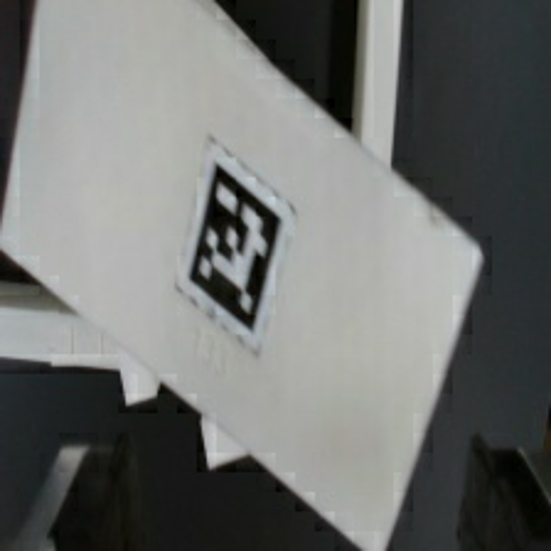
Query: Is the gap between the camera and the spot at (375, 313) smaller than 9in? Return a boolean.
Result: True
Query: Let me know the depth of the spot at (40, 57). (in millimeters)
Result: 101mm
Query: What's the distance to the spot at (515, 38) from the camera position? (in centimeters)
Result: 27.2cm
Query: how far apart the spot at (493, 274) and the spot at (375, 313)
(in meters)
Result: 0.235m
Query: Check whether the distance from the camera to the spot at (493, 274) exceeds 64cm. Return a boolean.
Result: False
